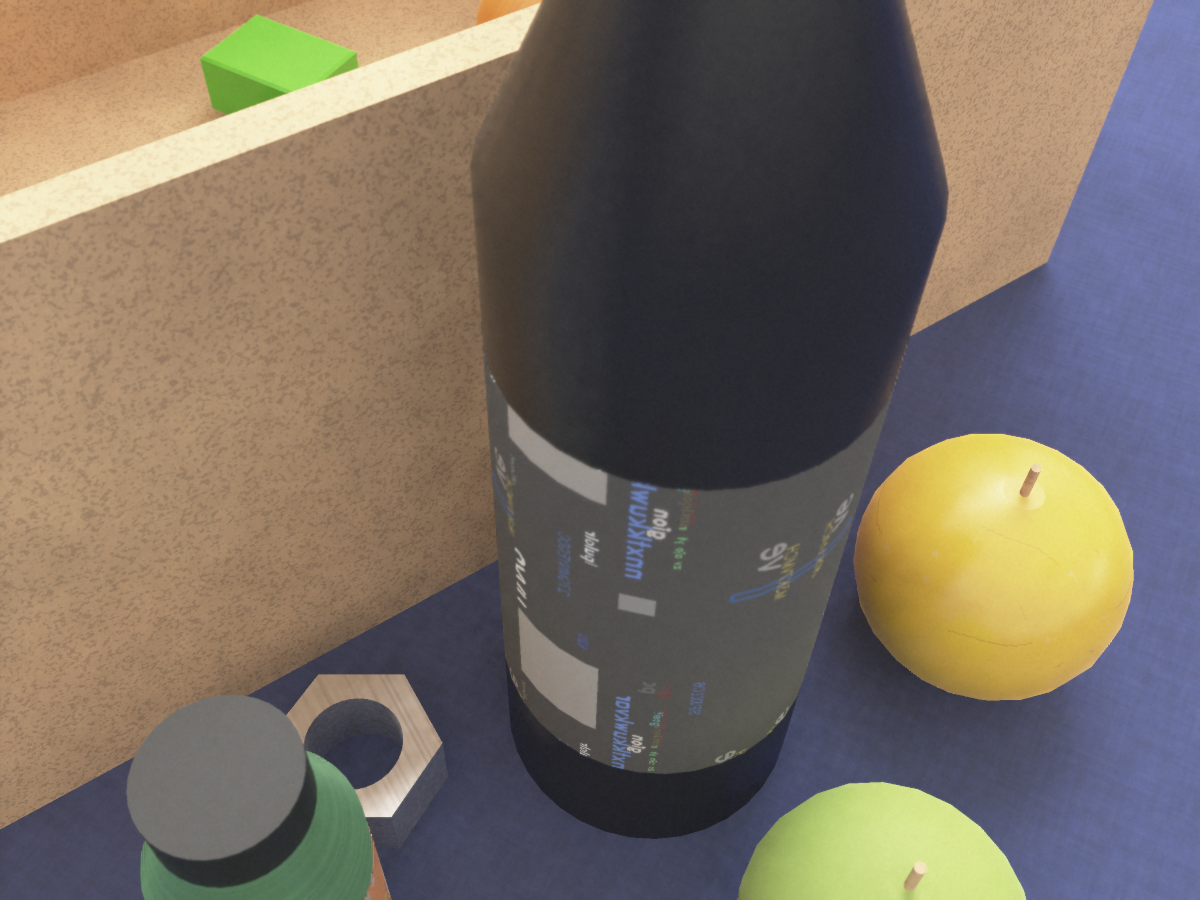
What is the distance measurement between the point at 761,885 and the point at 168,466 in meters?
0.16

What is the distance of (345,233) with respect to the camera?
0.25 meters

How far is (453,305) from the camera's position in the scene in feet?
0.94

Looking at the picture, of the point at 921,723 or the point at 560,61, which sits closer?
the point at 560,61

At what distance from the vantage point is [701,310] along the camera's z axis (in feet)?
0.58

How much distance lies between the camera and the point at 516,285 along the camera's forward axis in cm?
19.1

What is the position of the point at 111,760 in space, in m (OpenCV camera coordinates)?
(-0.127, 0.081, 0.331)

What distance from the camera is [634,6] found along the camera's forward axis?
0.532 ft

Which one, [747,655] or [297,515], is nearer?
[747,655]

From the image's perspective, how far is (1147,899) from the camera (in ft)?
1.04

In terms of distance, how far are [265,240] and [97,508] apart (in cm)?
7.0

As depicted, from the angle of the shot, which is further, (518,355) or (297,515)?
(297,515)

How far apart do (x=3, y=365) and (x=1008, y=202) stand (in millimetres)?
310

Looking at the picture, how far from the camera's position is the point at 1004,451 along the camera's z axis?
1.066ft

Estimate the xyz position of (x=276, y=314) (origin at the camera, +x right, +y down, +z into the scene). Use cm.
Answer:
(-6.6, -2.8, 25.8)

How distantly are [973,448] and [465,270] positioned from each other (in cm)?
14.0

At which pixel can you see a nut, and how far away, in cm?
[387,717], 32.9 cm

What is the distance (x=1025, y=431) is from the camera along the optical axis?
0.41m
